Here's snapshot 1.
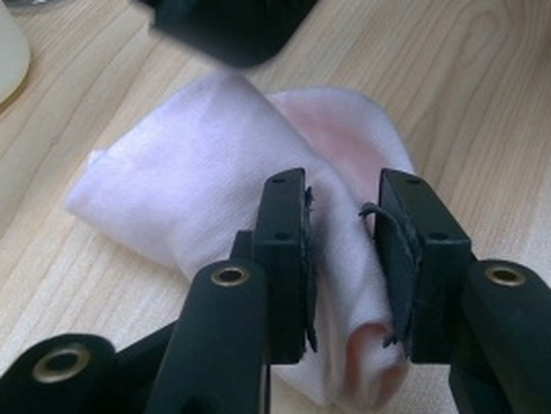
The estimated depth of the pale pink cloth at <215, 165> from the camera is 9.7 cm.
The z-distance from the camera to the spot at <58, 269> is 13.5 cm.
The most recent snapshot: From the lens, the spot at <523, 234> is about 11.9 cm away.
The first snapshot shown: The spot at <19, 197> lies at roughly 15.0 cm from the camera.
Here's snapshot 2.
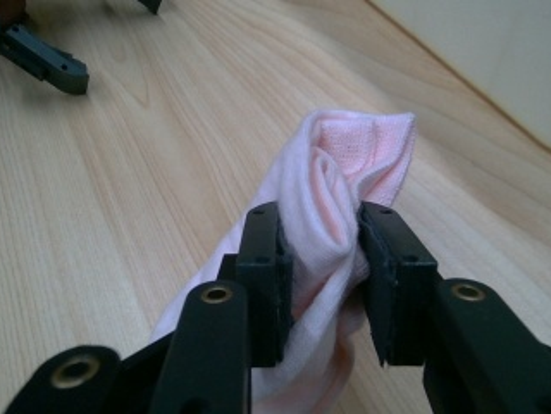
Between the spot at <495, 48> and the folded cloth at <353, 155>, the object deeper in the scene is the spot at <495, 48>.
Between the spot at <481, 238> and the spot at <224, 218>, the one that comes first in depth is the spot at <481, 238>.
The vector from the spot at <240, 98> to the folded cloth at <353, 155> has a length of 11.3 cm.
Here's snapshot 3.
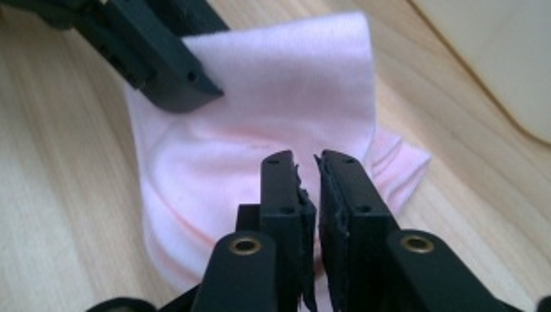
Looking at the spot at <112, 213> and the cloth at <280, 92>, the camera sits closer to the cloth at <280, 92>.
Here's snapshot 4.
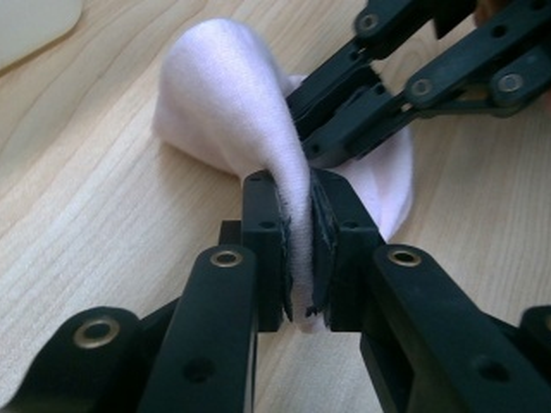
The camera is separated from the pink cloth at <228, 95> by 8.5 cm.
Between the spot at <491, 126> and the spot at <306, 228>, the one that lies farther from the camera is the spot at <491, 126>.
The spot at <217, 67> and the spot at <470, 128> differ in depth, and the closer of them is the spot at <217, 67>.
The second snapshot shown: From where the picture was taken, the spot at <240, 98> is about 20.4 cm away.
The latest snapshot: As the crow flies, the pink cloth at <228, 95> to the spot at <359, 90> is 5.8 cm.
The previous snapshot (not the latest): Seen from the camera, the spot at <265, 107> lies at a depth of 11.1 cm.
